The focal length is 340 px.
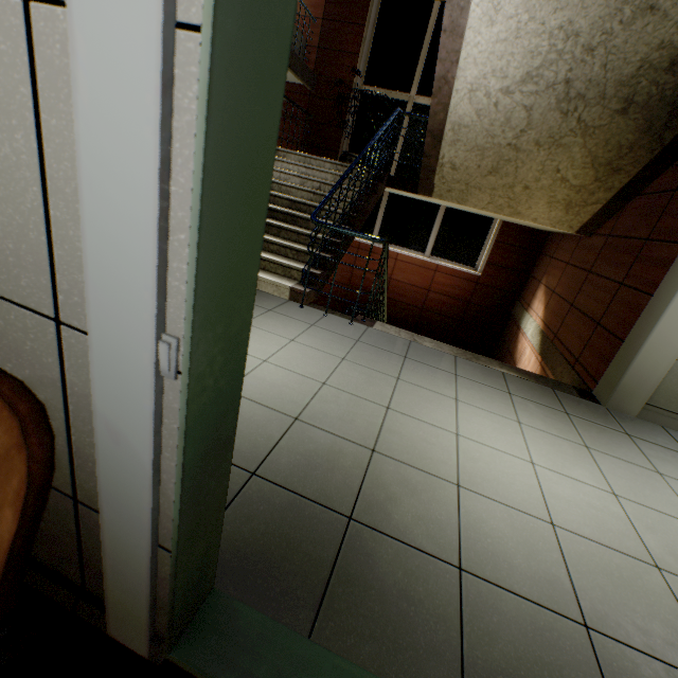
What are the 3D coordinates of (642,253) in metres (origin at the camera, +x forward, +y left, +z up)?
(3.65, -3.27, 0.92)

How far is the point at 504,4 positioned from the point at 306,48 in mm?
6284

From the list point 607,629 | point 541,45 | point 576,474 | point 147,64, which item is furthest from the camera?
point 541,45

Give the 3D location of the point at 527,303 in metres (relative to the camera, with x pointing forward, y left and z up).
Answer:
(7.11, -3.94, 0.74)

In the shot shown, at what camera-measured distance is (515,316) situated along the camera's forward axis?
7520mm

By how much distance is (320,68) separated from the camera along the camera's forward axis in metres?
7.61

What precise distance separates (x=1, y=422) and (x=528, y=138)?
5089mm

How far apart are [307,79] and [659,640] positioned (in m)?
9.30

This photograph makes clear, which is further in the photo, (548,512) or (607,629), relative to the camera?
(548,512)

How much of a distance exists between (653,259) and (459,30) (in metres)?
2.95

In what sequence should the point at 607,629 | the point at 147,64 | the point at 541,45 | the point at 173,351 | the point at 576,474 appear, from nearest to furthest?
the point at 147,64 < the point at 173,351 < the point at 607,629 < the point at 576,474 < the point at 541,45

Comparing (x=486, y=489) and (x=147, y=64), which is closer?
(x=147, y=64)

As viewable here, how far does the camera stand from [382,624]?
3.87 ft

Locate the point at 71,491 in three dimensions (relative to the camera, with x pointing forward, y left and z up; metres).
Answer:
(0.84, 0.66, -0.38)

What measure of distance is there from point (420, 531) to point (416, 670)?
52cm

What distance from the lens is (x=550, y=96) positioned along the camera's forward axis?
11.4ft

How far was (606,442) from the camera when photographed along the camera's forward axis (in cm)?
273

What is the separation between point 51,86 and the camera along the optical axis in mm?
499

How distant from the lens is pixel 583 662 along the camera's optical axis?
48.0 inches

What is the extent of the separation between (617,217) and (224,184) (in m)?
5.72

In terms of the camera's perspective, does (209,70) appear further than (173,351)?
No

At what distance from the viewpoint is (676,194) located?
343cm

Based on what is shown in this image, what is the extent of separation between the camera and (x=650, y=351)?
310 cm
